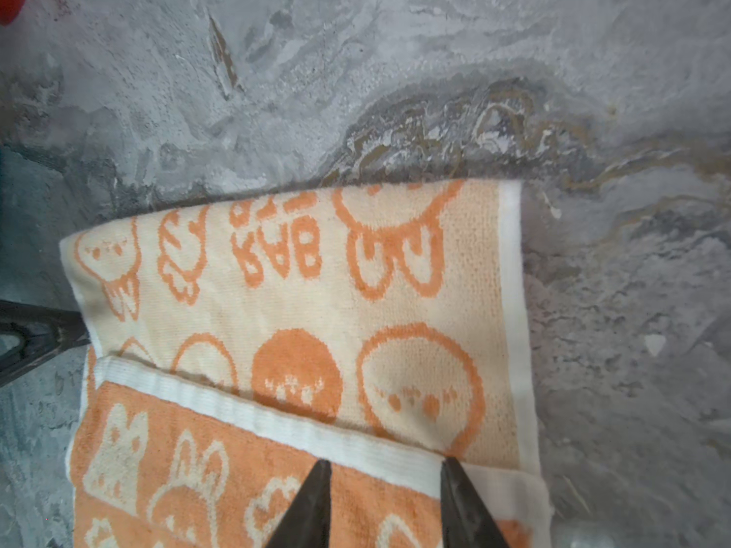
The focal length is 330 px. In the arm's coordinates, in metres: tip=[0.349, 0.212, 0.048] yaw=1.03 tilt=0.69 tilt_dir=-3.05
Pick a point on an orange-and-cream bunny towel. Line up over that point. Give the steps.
Orange-and-cream bunny towel: pixel (304, 326)
Where the gripper would land: (382, 477)
Error right in the image ≈ -0.048 m
Error up in the image ≈ 0.040 m
Image right, in the arm's axes = (cos(yaw), sin(yaw)) = (cos(1.03), sin(1.03)) = (0.515, 0.857)
Image up, in the arm's axes = (-sin(yaw), cos(yaw)) = (-0.857, 0.515)
Move = error right × image right + error up × image up = -0.048 × (0.515, 0.857) + 0.040 × (-0.857, 0.515) = (-0.059, -0.021) m
Target = tip + move = (0.349, 0.212) + (-0.059, -0.021) = (0.290, 0.191) m
Distance to move = √((-0.059)² + (-0.021)²) = 0.063 m
Lined up before the move (within 0.02 m)? 0.063 ≥ 0.02, so no
